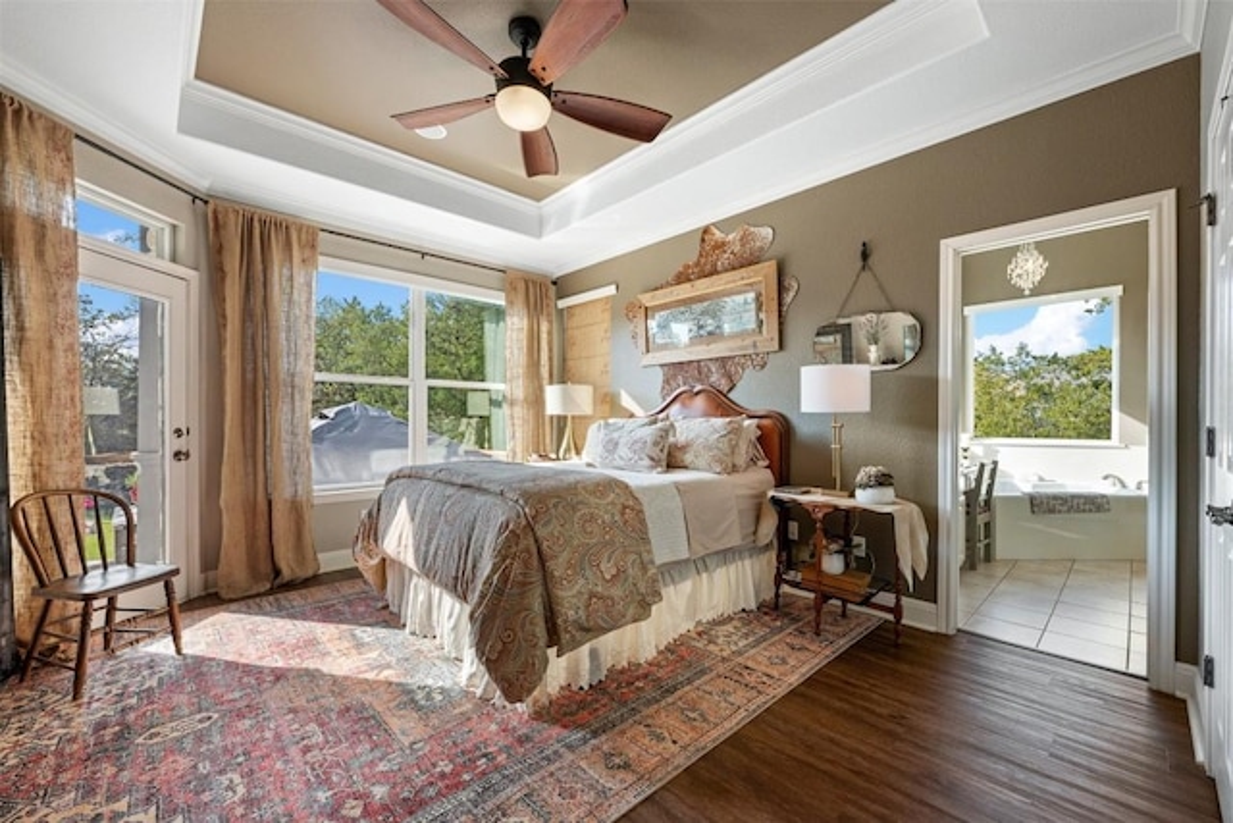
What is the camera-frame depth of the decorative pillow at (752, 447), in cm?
346.2
